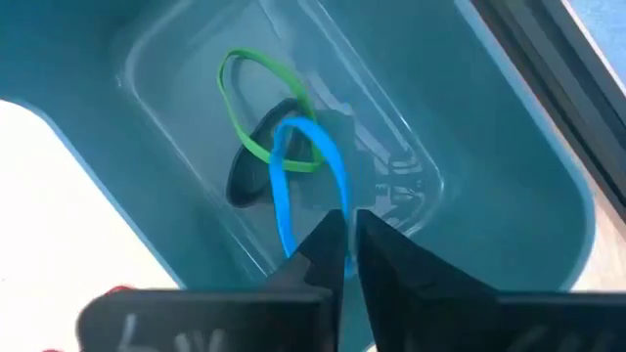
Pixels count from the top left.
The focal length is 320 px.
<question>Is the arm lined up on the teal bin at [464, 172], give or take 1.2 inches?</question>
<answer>No</answer>
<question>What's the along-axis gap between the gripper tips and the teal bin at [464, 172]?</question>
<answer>Roughly 5 centimetres</answer>
